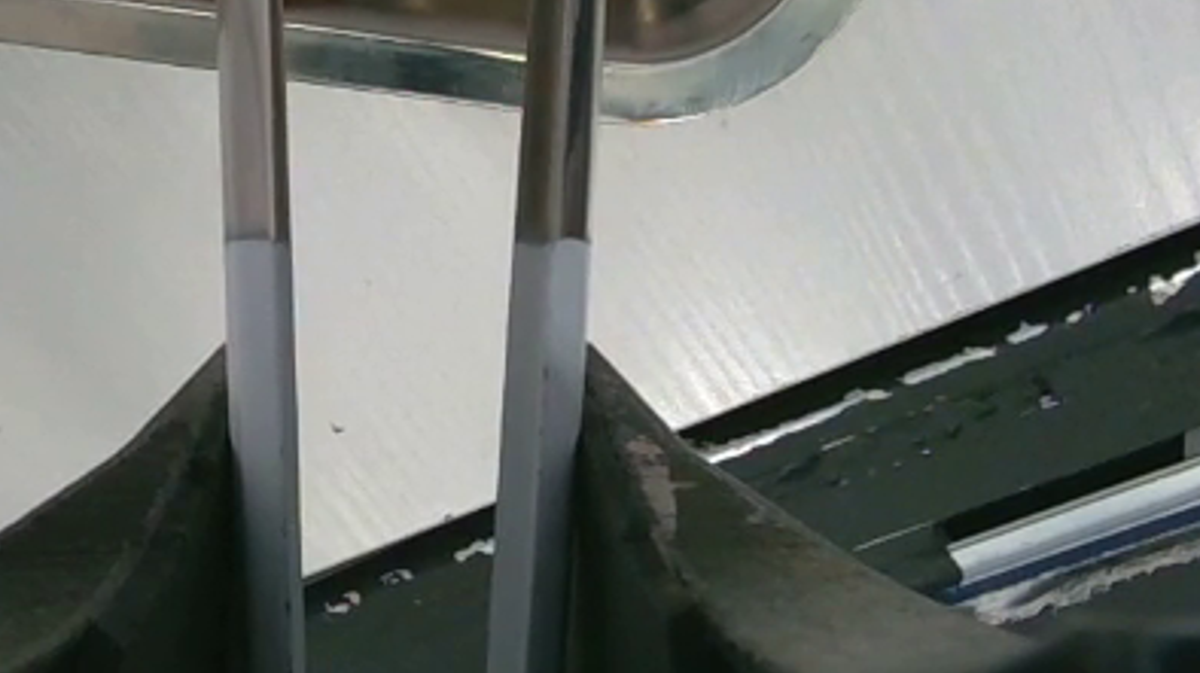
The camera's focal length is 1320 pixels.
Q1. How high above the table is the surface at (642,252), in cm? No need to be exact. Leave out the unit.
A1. 0

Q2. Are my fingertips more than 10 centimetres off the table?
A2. No.

